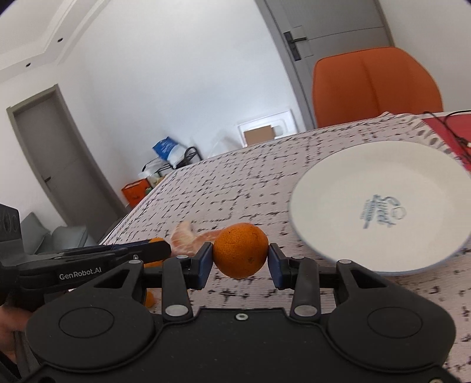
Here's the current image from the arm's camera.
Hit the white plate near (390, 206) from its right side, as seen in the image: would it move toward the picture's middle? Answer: yes
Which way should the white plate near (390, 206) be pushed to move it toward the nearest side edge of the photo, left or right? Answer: right
